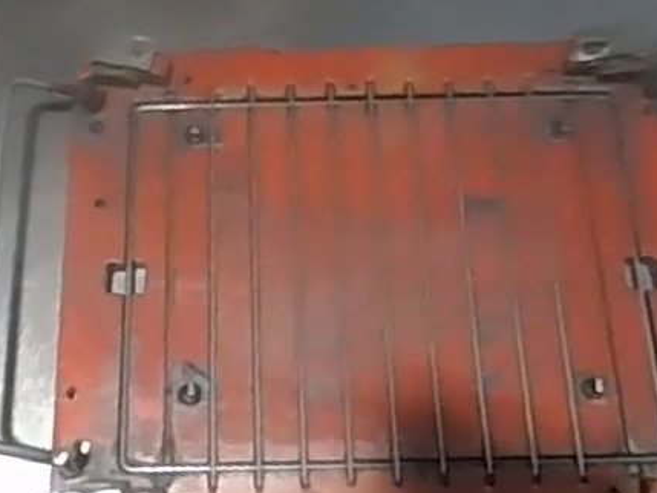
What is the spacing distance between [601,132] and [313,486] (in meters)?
0.22

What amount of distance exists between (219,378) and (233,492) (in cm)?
5.0

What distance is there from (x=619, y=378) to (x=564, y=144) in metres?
0.12

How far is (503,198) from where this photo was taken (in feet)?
1.59

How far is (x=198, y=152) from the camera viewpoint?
48.8cm

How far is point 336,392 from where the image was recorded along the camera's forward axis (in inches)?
17.70

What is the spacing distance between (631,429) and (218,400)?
18.4 centimetres

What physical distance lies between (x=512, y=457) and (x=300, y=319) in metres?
0.11

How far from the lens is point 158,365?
0.45 metres

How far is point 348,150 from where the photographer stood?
493 millimetres

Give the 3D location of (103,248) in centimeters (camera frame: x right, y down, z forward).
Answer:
(-10.8, 0.1, 47.0)

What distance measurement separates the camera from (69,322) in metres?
0.46

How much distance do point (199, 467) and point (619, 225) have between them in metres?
0.23

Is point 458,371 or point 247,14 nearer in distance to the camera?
point 458,371

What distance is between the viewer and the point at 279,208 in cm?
48.1

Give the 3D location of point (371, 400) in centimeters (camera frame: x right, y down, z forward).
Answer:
(1.9, 6.9, 44.9)

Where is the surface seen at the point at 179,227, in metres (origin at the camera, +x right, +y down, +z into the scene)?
(-0.072, -0.009, 0.476)

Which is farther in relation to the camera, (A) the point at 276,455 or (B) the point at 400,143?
(B) the point at 400,143

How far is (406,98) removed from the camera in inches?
19.81

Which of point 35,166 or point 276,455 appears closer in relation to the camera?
point 276,455

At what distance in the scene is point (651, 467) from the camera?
450 millimetres
